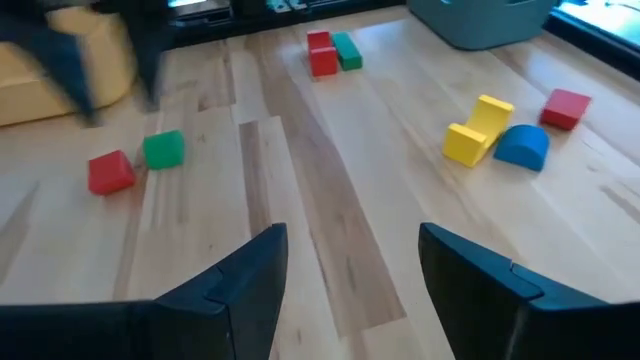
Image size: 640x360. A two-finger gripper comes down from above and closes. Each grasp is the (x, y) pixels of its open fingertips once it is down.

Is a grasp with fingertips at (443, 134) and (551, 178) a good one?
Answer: Yes

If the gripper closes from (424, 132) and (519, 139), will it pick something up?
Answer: No

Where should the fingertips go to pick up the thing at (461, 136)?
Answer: [[463, 116], [550, 171]]

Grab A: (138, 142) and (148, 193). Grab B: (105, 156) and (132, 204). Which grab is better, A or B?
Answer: B

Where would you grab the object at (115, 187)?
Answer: [[84, 191], [145, 168]]

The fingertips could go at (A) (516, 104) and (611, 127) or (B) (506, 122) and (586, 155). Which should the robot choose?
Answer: A

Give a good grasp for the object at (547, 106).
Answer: [[530, 108], [591, 126]]

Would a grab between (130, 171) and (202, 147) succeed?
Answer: No

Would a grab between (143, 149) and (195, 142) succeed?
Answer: Yes

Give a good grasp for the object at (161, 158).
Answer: [[140, 149], [193, 159]]

